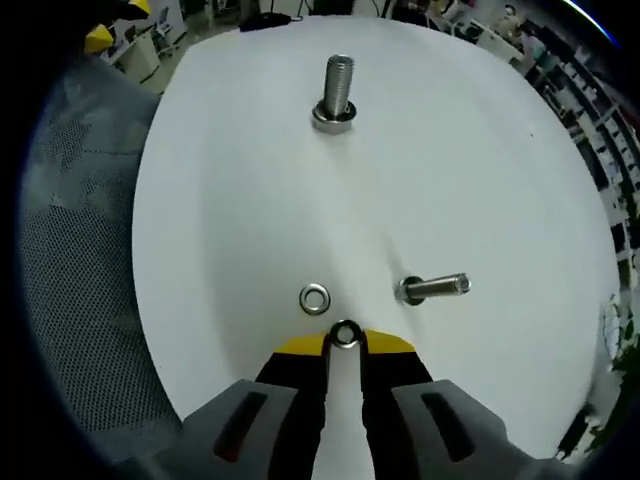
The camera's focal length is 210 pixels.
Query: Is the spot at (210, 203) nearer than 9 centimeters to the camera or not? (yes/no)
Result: No
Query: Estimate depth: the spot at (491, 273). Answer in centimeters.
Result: 14.6 centimeters
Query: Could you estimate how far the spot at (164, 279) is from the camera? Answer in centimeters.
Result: 12.0 centimeters
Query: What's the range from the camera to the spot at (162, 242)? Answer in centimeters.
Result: 12.7 centimeters
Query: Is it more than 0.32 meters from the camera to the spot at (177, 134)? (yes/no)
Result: No
